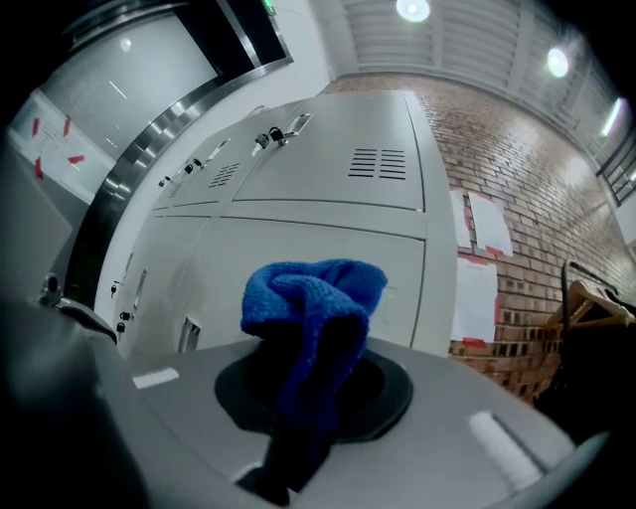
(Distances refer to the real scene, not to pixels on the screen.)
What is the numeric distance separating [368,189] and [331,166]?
65 mm

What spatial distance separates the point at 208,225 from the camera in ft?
0.682

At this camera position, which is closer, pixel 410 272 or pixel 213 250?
pixel 410 272

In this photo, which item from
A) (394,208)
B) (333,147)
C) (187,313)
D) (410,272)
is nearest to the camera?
(410,272)

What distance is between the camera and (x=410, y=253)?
4.50 inches

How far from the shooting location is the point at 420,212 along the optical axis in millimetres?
125

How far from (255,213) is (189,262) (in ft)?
0.445

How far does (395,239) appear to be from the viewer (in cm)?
12.2

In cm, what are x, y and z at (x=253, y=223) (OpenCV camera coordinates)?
(-8.1, -3.9, 17.6)

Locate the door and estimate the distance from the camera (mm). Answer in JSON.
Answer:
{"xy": [323, 241], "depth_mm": 140}

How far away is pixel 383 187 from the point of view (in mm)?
146

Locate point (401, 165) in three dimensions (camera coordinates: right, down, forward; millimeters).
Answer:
(100, -107, 152)

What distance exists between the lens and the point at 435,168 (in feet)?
0.452

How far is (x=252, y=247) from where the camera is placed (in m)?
0.162

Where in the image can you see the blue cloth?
[309, 297]

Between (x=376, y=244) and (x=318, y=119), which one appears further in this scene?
(x=318, y=119)

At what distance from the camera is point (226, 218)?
19.9 cm

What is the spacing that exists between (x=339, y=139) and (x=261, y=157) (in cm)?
14.4

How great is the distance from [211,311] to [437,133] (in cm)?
42.0
